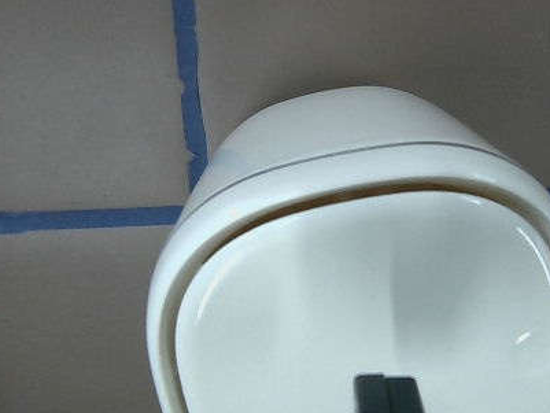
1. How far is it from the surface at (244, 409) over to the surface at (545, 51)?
approx. 20.7cm
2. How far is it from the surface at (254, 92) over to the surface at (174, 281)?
approx. 13.2cm
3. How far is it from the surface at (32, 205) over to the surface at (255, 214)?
approx. 17.8cm
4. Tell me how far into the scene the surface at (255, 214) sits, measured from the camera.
approx. 17.2cm
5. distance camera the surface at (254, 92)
approx. 28.9cm
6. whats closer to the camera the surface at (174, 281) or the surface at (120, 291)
the surface at (174, 281)
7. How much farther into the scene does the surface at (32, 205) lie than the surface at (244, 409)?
approx. 12.1cm
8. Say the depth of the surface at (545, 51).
approx. 27.9cm
